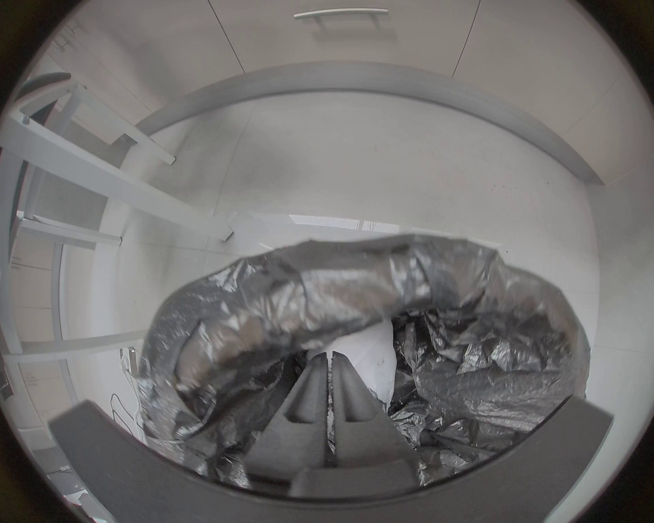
the spot at (456,227) observed depth (centimetres): 28
3D dist the spot at (234,233) to the spot at (358,117) (centimetres): 37
viewer distance to the spot at (337,142) (centimetres): 33
